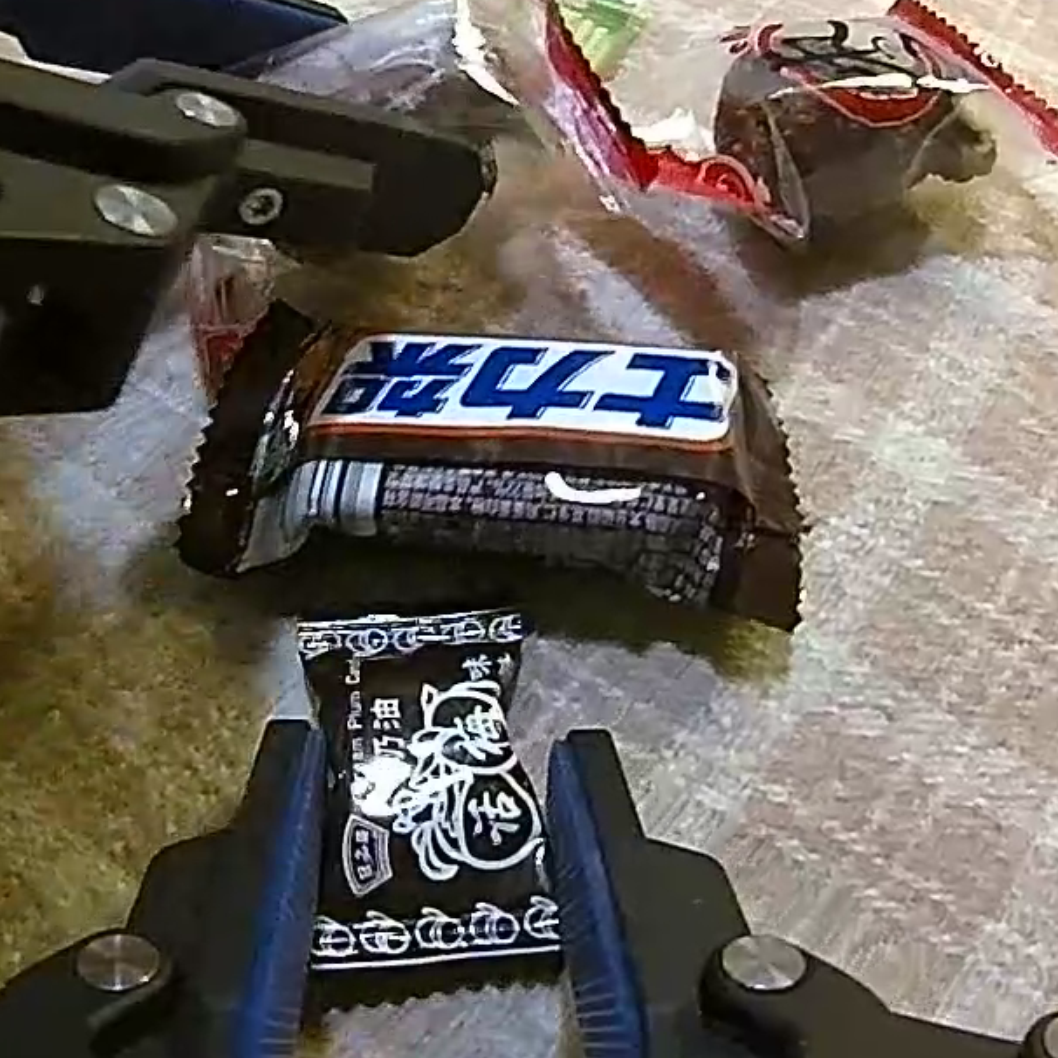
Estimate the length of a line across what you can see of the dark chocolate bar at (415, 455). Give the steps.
True size ≈ 7.9 cm
Edge pixels: (205, 435), (794, 492)
Apparent size = √((794 - 205)² + (492 - 435)²) = 592 px
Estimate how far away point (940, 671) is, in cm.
12.9
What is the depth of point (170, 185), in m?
0.098
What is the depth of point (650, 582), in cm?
13.1
